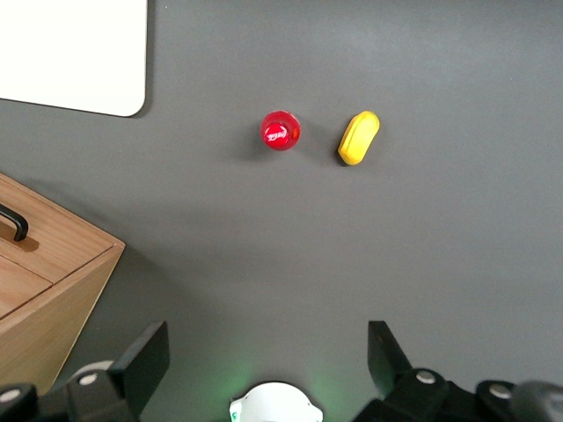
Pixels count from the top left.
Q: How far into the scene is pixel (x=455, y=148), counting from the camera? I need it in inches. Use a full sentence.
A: The image puts pixel (x=455, y=148) at a depth of 21.1 inches.
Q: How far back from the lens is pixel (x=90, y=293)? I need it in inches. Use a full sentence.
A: In this image, the depth of pixel (x=90, y=293) is roughly 21.5 inches.
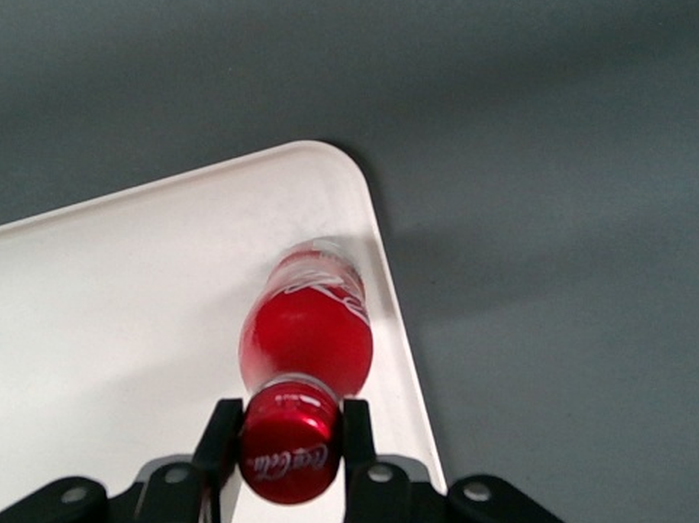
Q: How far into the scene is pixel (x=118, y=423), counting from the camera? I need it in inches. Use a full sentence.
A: The image puts pixel (x=118, y=423) at a depth of 13.2 inches.
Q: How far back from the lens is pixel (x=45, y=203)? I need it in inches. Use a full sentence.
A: In this image, the depth of pixel (x=45, y=203) is roughly 12.1 inches.
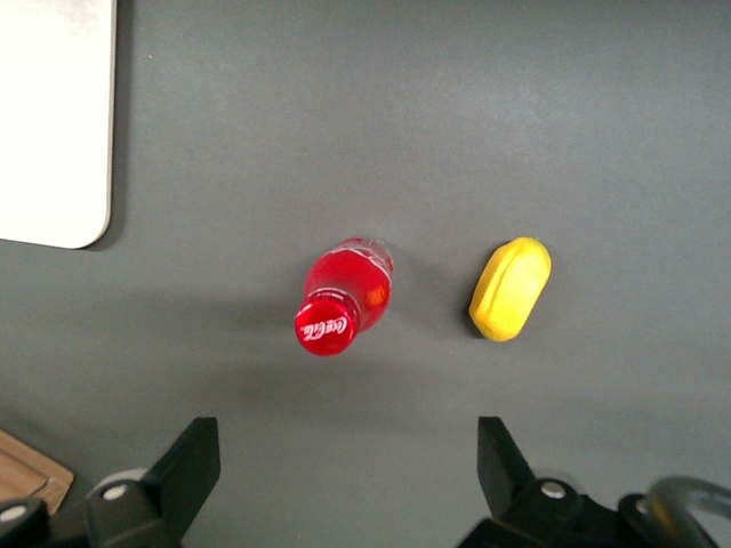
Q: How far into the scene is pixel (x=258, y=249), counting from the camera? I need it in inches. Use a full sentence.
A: The image puts pixel (x=258, y=249) at a depth of 14.5 inches.
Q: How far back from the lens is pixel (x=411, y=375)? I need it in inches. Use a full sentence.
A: In this image, the depth of pixel (x=411, y=375) is roughly 14.9 inches.
